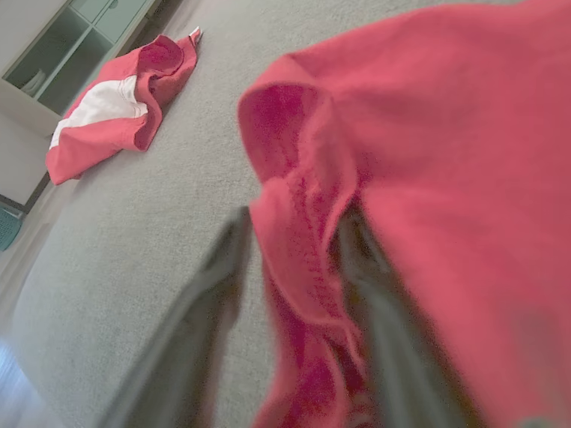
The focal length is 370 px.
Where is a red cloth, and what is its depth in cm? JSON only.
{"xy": [111, 123], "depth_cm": 33.9}
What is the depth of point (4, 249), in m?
1.867
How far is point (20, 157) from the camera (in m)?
1.989
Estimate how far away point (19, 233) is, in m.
1.874
